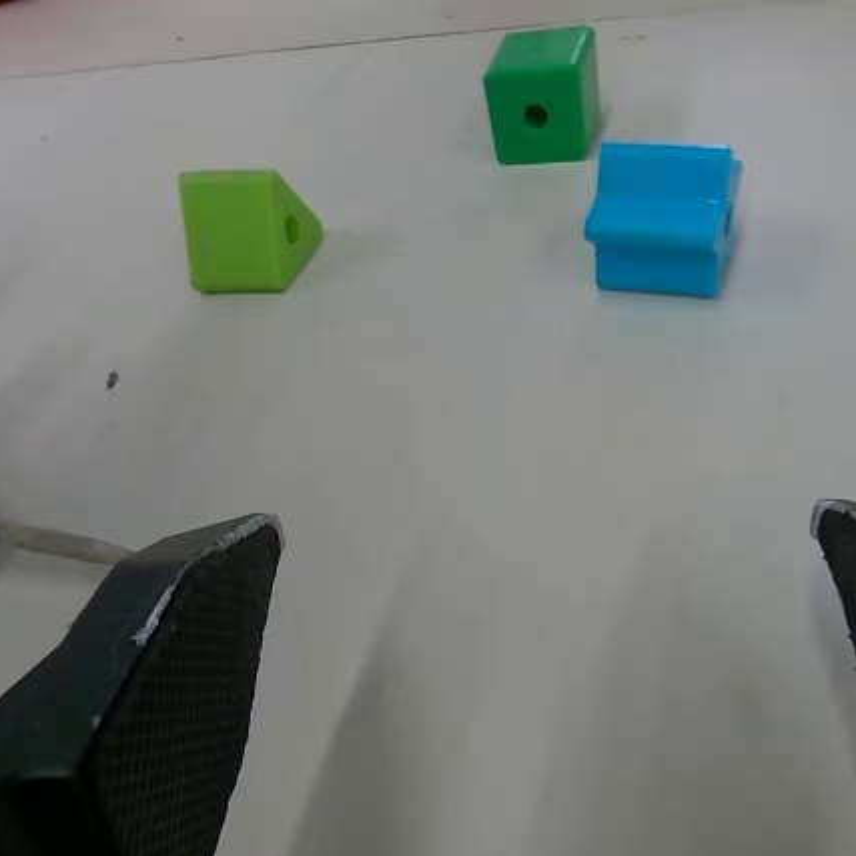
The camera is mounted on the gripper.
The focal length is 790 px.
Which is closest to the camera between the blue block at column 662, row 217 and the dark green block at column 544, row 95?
the blue block
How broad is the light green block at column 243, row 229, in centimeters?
3.9 centimetres
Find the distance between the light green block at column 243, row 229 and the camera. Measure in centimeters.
21.7 centimetres
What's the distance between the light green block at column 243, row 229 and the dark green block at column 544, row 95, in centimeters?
9.5 centimetres
